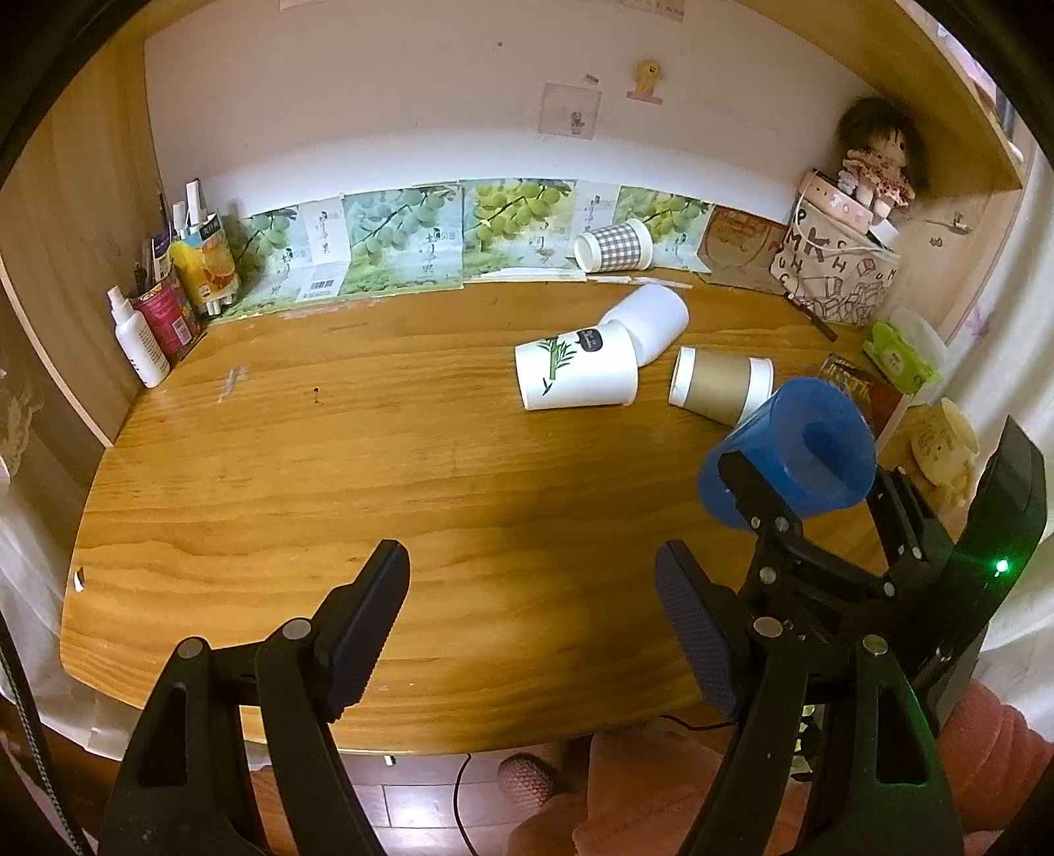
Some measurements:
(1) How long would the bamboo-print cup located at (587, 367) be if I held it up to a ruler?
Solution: Probably 0.089 m.
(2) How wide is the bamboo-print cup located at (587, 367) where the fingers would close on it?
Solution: Something like 0.058 m.
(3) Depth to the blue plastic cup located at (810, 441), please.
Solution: I'd say 0.160 m.
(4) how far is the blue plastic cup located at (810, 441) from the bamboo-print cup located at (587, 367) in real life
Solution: It's about 0.171 m.
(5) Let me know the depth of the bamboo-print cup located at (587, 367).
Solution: The camera is 0.293 m from the bamboo-print cup located at (587, 367).
